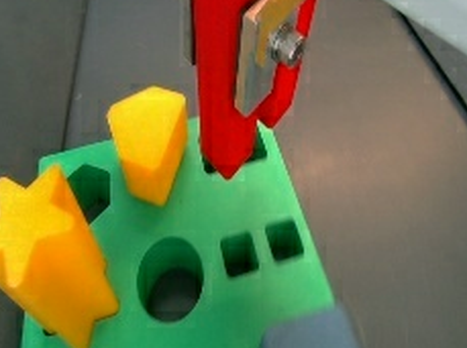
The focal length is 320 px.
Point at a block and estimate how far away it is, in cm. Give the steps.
Position in the image: (147, 127)
Opposite edges: (117, 146), (184, 146)
Size in pixels = 184 - 117 = 67 px
True size ≈ 5.9 cm
Distance from the camera = focal length * true size / size in pixels = 320 * 5.9 / 67 = 28.2 cm
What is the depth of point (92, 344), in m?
0.23
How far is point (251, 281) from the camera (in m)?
0.25
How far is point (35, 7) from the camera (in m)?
0.43
